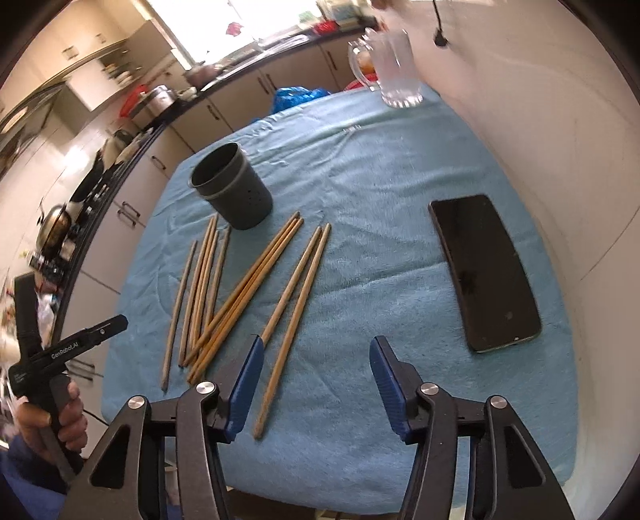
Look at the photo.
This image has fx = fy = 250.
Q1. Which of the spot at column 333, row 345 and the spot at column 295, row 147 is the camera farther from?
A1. The spot at column 295, row 147.

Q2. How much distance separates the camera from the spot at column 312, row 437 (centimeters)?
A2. 18.0cm.

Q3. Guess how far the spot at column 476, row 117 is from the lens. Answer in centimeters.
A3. 41.6cm.

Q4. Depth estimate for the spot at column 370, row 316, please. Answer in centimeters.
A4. 21.5cm.

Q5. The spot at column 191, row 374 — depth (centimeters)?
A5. 23.7cm.

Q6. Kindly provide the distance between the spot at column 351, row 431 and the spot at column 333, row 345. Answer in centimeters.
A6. 8.0cm.

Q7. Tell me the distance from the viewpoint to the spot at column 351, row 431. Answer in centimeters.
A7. 17.3cm.

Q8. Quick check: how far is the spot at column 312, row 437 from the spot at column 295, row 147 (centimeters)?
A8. 42.7cm.

